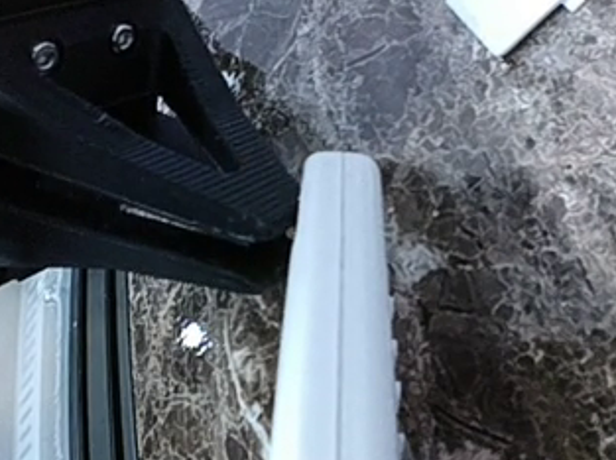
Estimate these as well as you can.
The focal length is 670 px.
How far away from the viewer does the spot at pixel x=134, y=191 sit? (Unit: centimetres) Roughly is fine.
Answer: The camera is separated from the spot at pixel x=134, y=191 by 12 cm.
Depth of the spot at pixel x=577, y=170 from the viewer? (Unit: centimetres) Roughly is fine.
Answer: The range from the camera to the spot at pixel x=577, y=170 is 13 cm.
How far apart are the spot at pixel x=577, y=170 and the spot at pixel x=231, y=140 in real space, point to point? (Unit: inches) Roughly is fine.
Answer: The distance separating the spot at pixel x=577, y=170 and the spot at pixel x=231, y=140 is roughly 3 in.
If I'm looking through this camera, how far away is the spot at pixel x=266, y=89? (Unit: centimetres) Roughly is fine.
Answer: The spot at pixel x=266, y=89 sits 25 cm from the camera.
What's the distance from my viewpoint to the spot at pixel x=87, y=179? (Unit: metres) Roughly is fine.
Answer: From where the picture was taken, the spot at pixel x=87, y=179 is about 0.12 m away.
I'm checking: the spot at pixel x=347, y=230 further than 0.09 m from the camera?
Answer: Yes.
